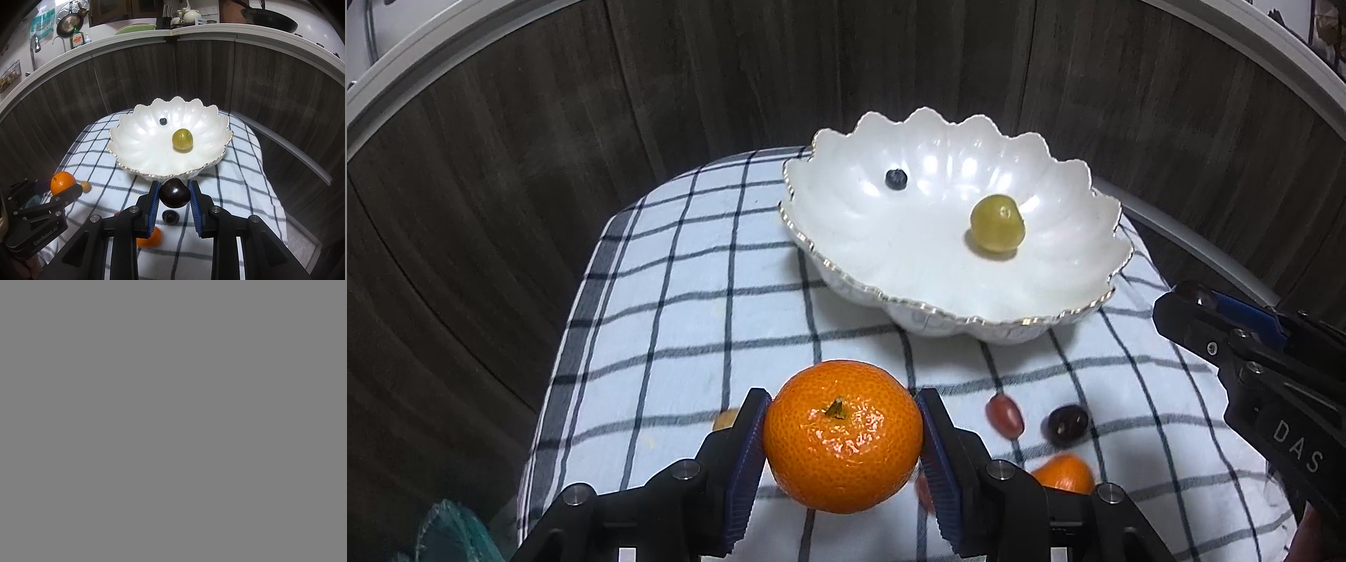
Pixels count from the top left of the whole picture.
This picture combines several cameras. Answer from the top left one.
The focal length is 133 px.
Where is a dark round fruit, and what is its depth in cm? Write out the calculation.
Location: (174, 195)
Endpoints: (163, 182), (184, 206)
Span in the image = sqrt((184 - 163)^2 + (206 - 182)^2) = 32 px
Actual span: about 2.8 cm
Distance from the camera = focal length * actual span / span in the image = 133 * 2.8 / 32 = 11.6 cm
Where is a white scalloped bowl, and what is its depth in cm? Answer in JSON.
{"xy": [133, 150], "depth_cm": 32.1}
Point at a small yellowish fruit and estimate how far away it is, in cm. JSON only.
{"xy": [86, 186], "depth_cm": 24.0}
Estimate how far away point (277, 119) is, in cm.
38.2
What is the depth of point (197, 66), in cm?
56.2
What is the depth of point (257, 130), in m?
0.480
